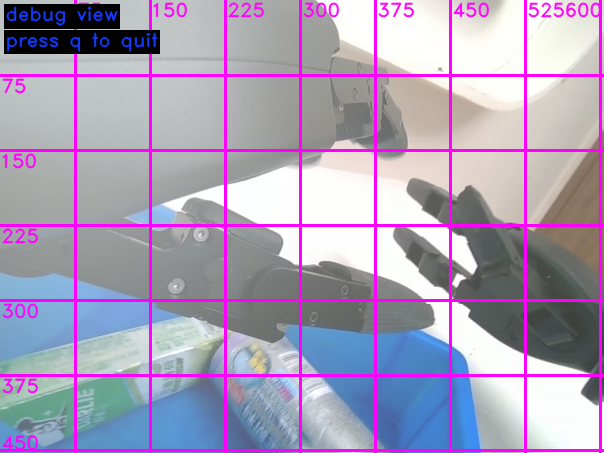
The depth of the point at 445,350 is twenty-five centimetres.
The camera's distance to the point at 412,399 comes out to twenty-seven centimetres.
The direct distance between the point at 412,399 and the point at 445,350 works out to five centimetres.
